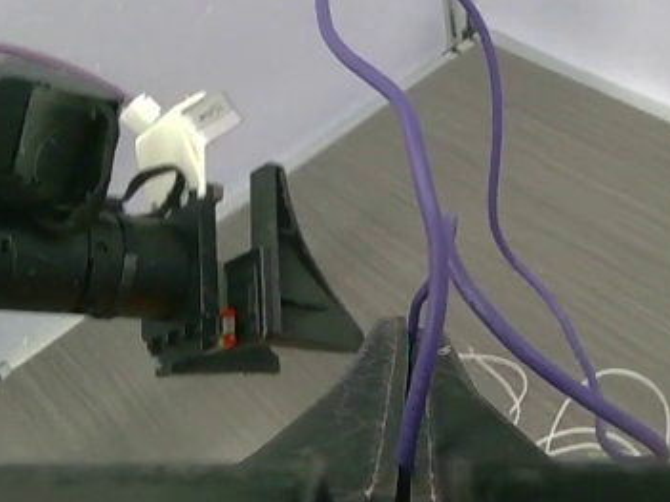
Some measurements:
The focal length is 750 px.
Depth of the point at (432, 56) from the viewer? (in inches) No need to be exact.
The depth of the point at (432, 56) is 36 in.

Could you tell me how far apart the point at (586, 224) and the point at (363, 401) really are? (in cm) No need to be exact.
distance from the point at (586, 224) to the point at (363, 401) is roughly 59 cm

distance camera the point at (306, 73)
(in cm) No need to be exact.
Looking through the camera, the point at (306, 73) is about 82 cm away.

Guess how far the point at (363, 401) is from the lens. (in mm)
The camera is separated from the point at (363, 401) by 100 mm.

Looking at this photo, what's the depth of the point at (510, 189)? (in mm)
In camera coordinates, the point at (510, 189) has a depth of 700 mm.

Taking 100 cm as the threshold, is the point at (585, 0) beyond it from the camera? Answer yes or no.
No.

